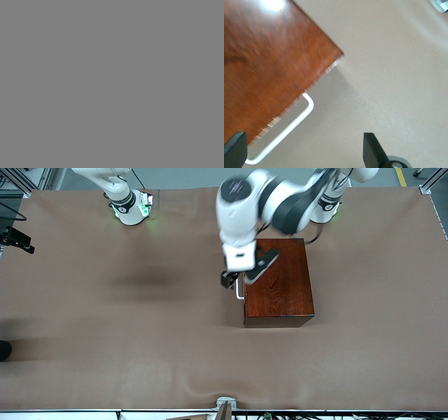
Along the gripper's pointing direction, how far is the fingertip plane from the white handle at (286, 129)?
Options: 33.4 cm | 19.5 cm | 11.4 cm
33.4 cm
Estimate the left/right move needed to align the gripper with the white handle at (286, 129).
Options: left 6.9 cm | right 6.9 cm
left 6.9 cm
